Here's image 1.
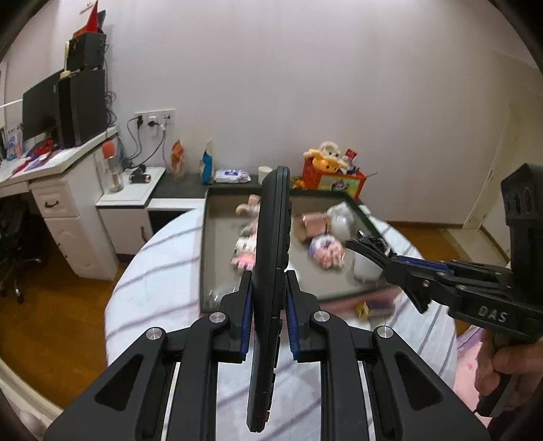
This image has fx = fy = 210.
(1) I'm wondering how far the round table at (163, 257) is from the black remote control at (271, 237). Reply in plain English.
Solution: Roughly 10.0 inches.
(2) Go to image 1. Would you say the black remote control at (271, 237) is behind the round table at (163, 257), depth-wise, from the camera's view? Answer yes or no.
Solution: No
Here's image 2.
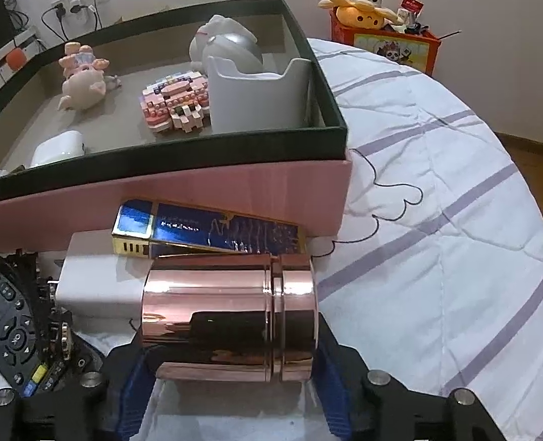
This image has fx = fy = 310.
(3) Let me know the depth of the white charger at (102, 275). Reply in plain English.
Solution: Estimated at 4.6 inches.
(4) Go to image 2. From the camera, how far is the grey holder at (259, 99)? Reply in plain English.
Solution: That's 5.6 inches.
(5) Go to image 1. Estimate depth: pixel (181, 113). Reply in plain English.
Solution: Its depth is about 37.9 inches.
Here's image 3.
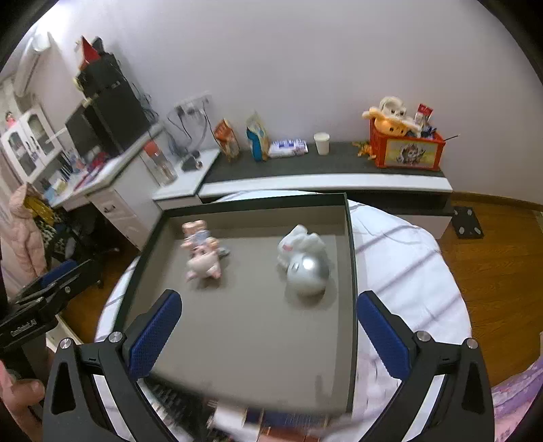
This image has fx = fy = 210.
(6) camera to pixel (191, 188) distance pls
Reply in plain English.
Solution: 38.0 inches, roughly.
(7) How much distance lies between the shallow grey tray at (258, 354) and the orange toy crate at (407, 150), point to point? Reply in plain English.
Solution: Estimated: 35.7 inches.
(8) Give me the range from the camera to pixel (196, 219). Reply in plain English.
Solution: 12.4 inches or so.
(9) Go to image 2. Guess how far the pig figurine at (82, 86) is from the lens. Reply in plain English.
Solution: Depth: 8.3 inches.
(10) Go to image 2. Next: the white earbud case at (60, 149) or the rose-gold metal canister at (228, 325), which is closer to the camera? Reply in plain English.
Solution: The rose-gold metal canister is closer.
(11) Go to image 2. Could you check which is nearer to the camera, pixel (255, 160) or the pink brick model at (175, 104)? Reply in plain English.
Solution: The closer one is pixel (255, 160).
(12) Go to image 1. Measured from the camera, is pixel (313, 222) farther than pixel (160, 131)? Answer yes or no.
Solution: No
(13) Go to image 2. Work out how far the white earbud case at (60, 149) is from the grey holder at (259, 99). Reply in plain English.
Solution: Roughly 5.4 inches in a straight line.
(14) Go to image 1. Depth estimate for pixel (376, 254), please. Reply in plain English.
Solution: It's about 6.2 inches away.
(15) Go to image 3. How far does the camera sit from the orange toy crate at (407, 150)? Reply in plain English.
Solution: Depth: 27.0 inches.
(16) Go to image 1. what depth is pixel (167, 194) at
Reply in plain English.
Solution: It's about 38.2 inches away.
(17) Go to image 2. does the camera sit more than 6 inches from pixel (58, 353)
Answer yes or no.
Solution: No
